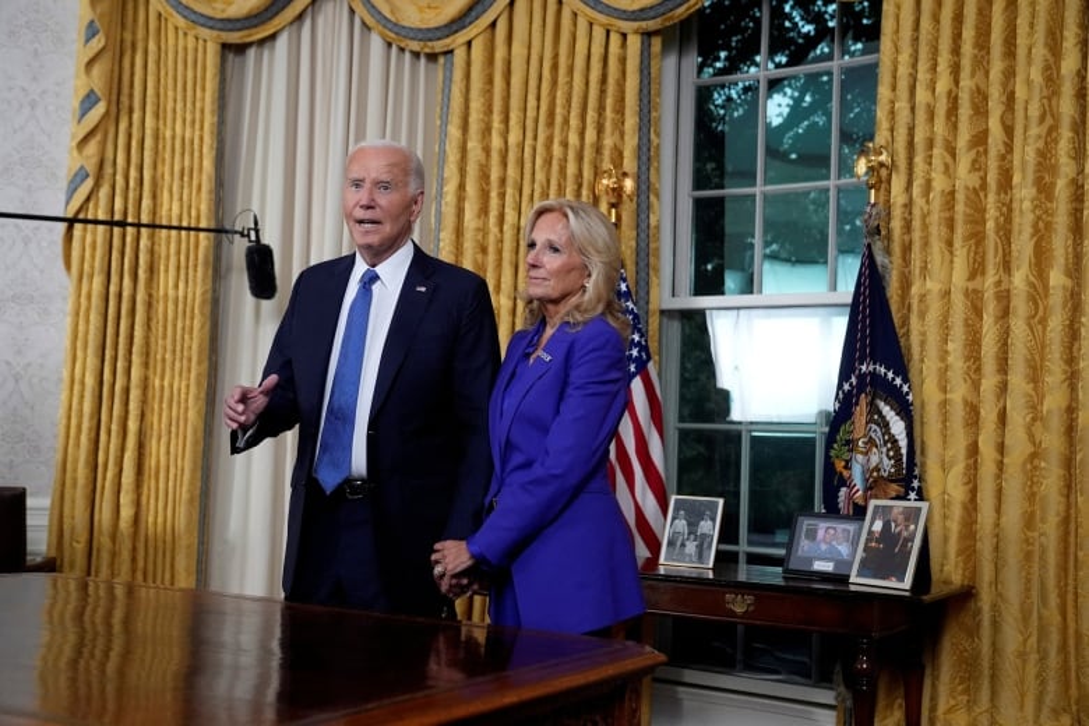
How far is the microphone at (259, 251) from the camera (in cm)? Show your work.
Edge pixels: (253, 213), (262, 300)
Real span parallel to the image plane ~ 34.9 cm
Span in the image = sqrt((262 - 253)**2 + (300 - 213)**2) = 87 px
Focal length ~ 1320 px
Distance from the camera = focal length * real span / span in the image = 1320 * 34.9 / 87 = 529.5 cm
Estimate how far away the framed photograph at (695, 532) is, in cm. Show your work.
Edge pixels: (697, 496), (685, 568)
Real span parallel to the image plane ~ 23.0 cm
Span in the image = sqrt((697 - 685)**2 + (568 - 496)**2) = 73 px
Distance from the camera = focal length * real span / span in the image = 1320 * 23.0 / 73 = 415.9 cm
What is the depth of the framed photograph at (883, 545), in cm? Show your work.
Edge pixels: (900, 500), (879, 587)
Real span parallel to the image plane ~ 25.5 cm
Span in the image = sqrt((900 - 879)**2 + (587 - 500)**2) = 89 px
Distance from the camera = focal length * real span / span in the image = 1320 * 25.5 / 89 = 378.2 cm
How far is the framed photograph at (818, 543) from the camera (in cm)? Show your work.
Edge pixels: (787, 545), (856, 554)
Real span parallel to the image plane ~ 20.6 cm
Span in the image = sqrt((856 - 787)**2 + (554 - 545)**2) = 70 px
Distance from the camera = focal length * real span / span in the image = 1320 * 20.6 / 70 = 388.5 cm
